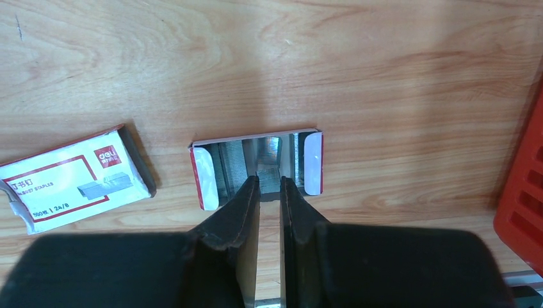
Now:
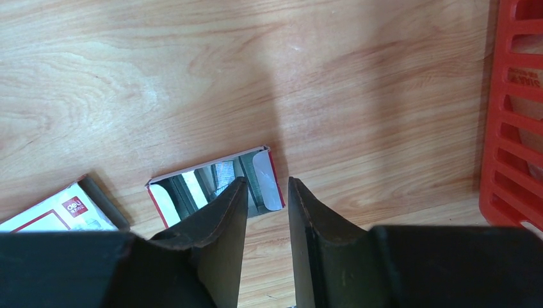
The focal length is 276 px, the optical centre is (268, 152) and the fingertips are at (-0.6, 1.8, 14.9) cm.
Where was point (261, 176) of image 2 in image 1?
[308, 158]
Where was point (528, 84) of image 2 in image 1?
out of view
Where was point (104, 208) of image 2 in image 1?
[136, 164]
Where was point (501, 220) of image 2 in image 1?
[518, 238]
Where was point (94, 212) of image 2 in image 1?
[127, 166]
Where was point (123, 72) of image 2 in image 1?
[191, 22]
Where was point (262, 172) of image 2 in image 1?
[310, 155]
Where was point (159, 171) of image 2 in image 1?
[202, 135]
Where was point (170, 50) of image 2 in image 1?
[247, 9]
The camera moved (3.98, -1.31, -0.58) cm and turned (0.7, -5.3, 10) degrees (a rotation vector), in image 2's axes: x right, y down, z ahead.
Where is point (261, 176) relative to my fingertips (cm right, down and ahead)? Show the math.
Same point in image 1: (308, 158)
Lens distortion: small
With the camera's turn undone = (308, 158) rotated by (-0.7, 5.3, -10) degrees = (335, 152)
Shift in x = 335 - 261 = 74 px
Pixels from centre = 335 - 268 = 67 px
Depth = (focal length · move right - pixels from centre · move ahead) / shift = (276 · 3.98 - 67 · (-0.58)) / 74 = (1098.48 - (-38.86)) / 74 = 1137.34 / 74 = 15.4 cm
Right of the camera = (x - centre x) · depth / focal length = (261 - 268) · 15.4 / 276 = -0.4 cm
Down from the camera = (y - centre y) · depth / focal length = (176 - 152) · 15.4 / 276 = 1.3 cm
From the fingertips = (right, down, depth) - fingertips = (-0.4, 1.3, 15.4) - (-0.6, 1.8, 14.9) = (0.2, -0.5, 0.5) cm
Between the fingers? maybe
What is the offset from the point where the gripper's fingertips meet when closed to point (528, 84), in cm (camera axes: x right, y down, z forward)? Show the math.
Same point in image 1: out of view, so can't triangulate
Depth by eye ≈ 13.0 cm
Right of the camera ≈ 12.4 cm
Down from the camera ≈ -3.2 cm
From the fingertips = (right, down, depth) - fingertips = (12.4, -3.2, 13.0) - (-0.6, 1.8, 14.9) = (13.0, -5.0, -1.9) cm
Between the fingers? no
